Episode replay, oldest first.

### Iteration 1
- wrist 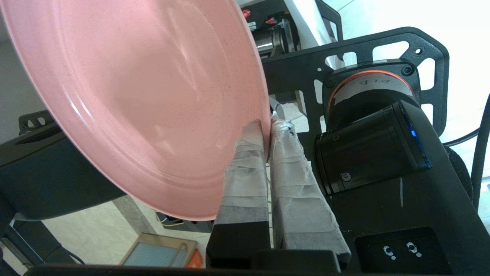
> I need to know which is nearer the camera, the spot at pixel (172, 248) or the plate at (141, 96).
The plate at (141, 96).

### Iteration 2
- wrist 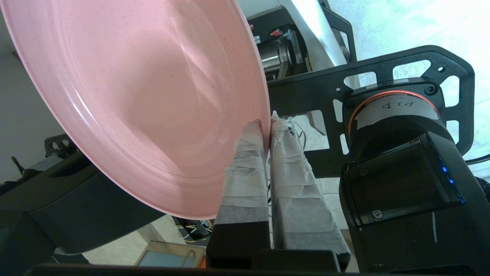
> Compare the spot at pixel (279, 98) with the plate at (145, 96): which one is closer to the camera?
The plate at (145, 96).
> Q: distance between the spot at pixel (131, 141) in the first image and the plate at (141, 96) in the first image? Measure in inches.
1.7 inches.
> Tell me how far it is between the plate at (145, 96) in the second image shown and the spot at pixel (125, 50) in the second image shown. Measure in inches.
1.5 inches.
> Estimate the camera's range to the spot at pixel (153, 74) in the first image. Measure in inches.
7.7 inches.
